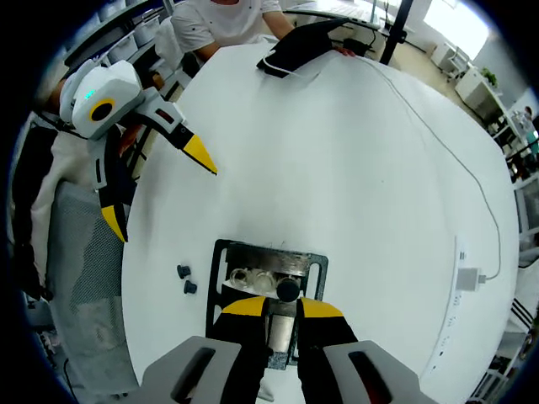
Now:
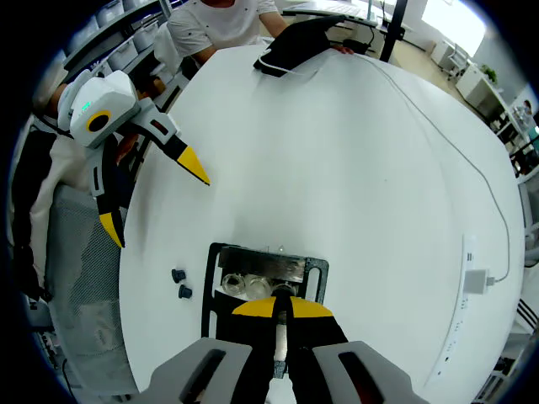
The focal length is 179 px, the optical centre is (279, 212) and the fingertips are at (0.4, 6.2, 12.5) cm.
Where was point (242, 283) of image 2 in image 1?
[248, 277]
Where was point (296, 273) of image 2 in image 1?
[299, 267]
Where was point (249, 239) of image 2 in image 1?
[253, 235]
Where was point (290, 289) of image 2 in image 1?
[294, 282]
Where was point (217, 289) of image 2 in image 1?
[224, 283]
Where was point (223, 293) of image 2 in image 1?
[231, 287]
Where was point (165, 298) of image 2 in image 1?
[169, 294]
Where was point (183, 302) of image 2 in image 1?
[188, 297]
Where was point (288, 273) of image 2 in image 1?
[292, 268]
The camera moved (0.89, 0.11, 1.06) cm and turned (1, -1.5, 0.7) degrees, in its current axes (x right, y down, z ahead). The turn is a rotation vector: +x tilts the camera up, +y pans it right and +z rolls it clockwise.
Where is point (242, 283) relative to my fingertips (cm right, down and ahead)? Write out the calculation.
Match in image 1: (248, 277)
Lens distortion: too large to triangulate
Estimated depth: about 14.4 cm
Right of the camera: about -3.2 cm
Down from the camera: about 6.1 cm
From the fingertips = (right, down, depth) - fingertips = (-3.2, 6.1, 14.4) - (0.4, 6.2, 12.5) = (-3.6, -0.1, 1.9) cm
If I closed now, would that point be between the fingertips? no
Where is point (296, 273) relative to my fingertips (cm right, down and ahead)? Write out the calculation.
Match in image 1: (299, 267)
Lens distortion: small
Without the rotation = (299, 267) rotated by (-1, 1.5, -0.7) degrees = (305, 270)
Shift in x = 305 - 296 = 9 px, too small to triangulate
Estimated depth: about 14.8 cm
Right of the camera: about 1.5 cm
Down from the camera: about 5.2 cm
From the fingertips = (right, down, depth) - fingertips = (1.5, 5.2, 14.8) - (0.4, 6.2, 12.5) = (1.1, -1.0, 2.3) cm
If I closed now, would that point be between the fingertips? no
